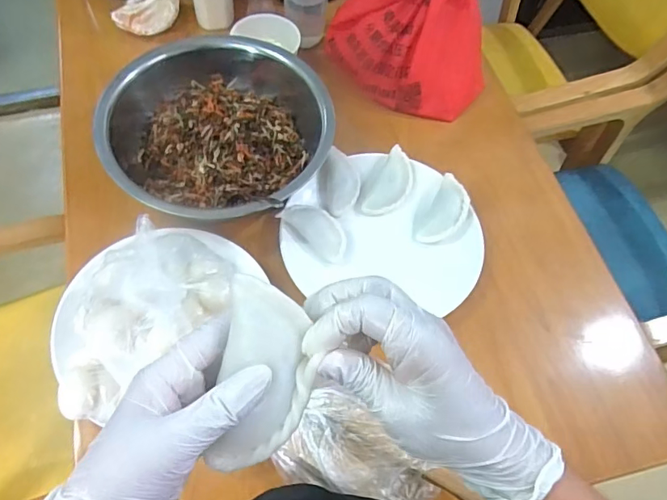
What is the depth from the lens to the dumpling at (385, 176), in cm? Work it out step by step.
Edge pixels: (406, 154), (362, 214)
True span across the view ≈ 11.5 cm
Apparent span = √((406 - 362)² + (214 - 154)²) = 74 px
Focal length ≈ 490 px
Depth = focal length · true span / apparent span = 490 · 11.5 / 74 = 76.1 cm
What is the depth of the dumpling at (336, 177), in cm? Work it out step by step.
Edge pixels: (335, 146), (335, 217)
True span across the view ≈ 10.7 cm
Apparent span = 217 - 146 = 71 px
Depth = focal length · true span / apparent span = 490 · 10.7 / 71 = 73.8 cm
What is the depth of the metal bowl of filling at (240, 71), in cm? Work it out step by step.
Edge pixels: (92, 127), (335, 127)
True span across the view ≈ 36.3 cm
Apparent span = 335 - 92 = 243 px
Depth = focal length · true span / apparent span = 490 · 36.3 / 243 = 73.2 cm
